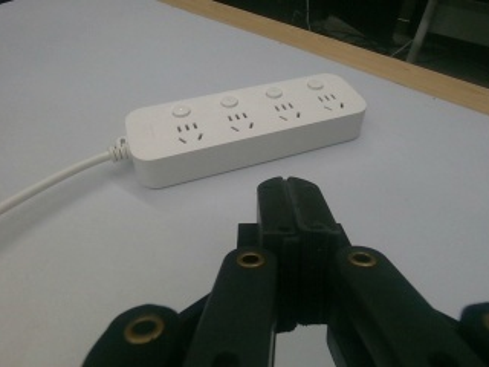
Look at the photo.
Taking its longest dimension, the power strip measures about 0.203 m.
